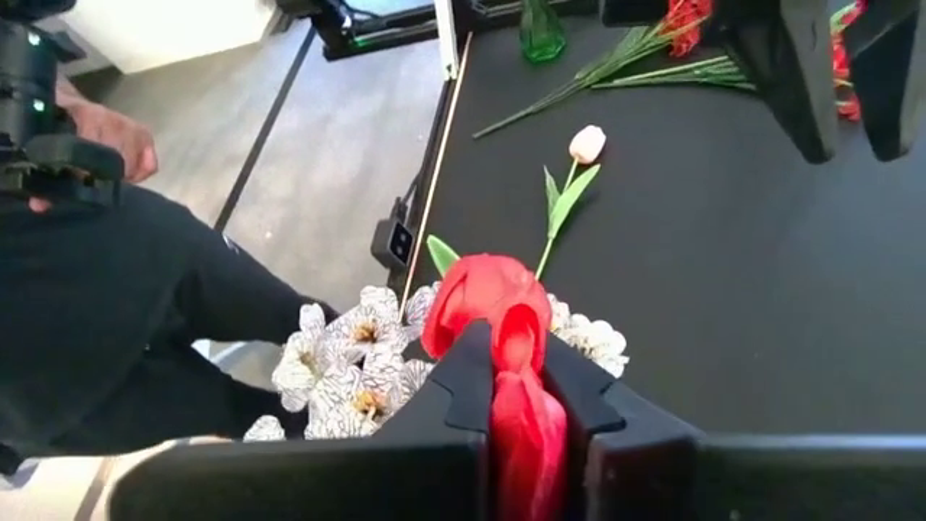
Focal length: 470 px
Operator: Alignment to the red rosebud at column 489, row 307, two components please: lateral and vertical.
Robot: 0.3 in left / 0.4 in up
